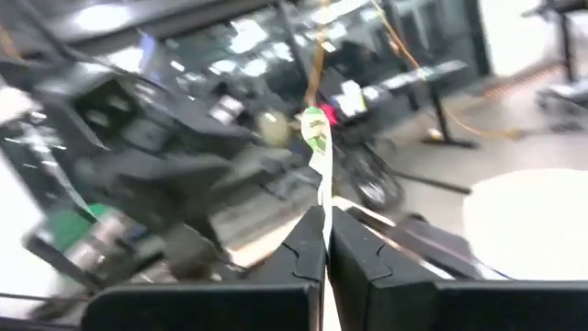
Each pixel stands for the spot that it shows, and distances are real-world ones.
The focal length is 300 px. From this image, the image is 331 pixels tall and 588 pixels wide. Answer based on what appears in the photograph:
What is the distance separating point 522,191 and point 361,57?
3962mm

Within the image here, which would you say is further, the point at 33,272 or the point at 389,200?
the point at 33,272

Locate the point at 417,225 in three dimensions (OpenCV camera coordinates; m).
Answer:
(0.216, 0.110, 0.542)

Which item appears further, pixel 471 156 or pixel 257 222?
pixel 257 222

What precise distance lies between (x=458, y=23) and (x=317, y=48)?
2.262 m

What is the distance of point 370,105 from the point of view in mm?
2413

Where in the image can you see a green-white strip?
(317, 152)

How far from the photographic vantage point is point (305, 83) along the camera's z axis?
3678 mm

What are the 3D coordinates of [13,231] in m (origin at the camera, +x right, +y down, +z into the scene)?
(-2.656, 0.610, 2.729)

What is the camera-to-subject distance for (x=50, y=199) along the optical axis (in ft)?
9.909

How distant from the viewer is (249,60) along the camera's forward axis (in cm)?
344.4

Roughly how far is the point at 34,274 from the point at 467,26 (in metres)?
6.001

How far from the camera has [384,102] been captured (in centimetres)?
250.5

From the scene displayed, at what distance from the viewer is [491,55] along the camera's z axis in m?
4.460

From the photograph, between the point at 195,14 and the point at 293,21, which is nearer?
the point at 195,14

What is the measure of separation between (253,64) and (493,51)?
3.608 metres

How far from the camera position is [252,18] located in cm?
340.1

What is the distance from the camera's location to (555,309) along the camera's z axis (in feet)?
0.117
